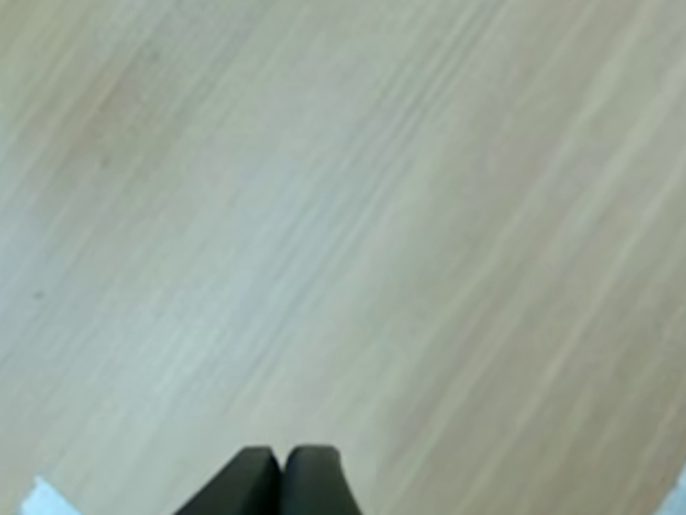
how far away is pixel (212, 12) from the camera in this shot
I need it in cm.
Maybe 20.9 cm.

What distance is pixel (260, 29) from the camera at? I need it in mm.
Roughly 204 mm.

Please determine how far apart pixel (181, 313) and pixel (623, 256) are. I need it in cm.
Estimated: 9.6 cm.

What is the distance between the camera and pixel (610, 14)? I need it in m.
It's 0.177 m away.

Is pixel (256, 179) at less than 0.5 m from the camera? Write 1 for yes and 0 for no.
1

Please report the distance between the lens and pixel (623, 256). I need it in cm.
Its depth is about 16.4 cm.

